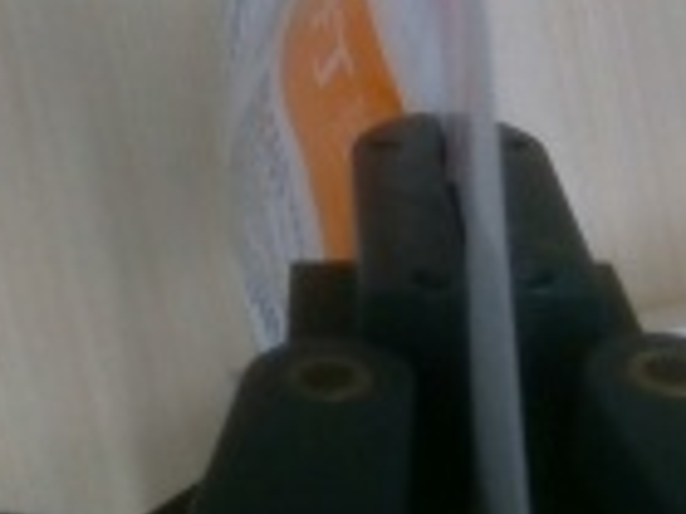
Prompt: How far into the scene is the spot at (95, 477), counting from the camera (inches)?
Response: 12.7

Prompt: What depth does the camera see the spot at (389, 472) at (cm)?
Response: 6.5

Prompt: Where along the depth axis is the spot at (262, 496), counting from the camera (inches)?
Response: 2.5

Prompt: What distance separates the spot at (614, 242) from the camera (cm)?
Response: 33.5

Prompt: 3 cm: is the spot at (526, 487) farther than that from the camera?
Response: yep

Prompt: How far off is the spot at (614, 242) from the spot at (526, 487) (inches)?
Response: 10.6

